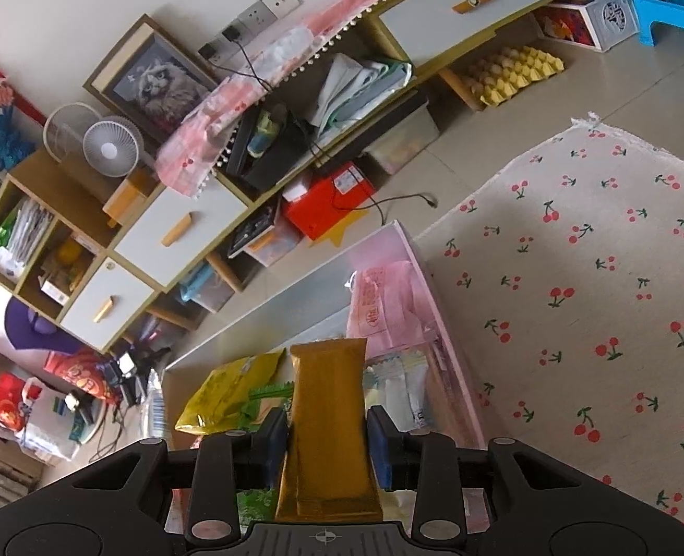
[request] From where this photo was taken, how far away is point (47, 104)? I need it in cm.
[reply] 89 cm
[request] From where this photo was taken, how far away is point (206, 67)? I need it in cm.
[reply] 96 cm
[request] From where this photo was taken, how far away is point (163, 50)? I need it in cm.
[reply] 89 cm
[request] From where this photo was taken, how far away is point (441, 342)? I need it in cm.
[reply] 19 cm
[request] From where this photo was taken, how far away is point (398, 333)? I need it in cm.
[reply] 20 cm
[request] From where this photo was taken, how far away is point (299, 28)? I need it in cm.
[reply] 80 cm
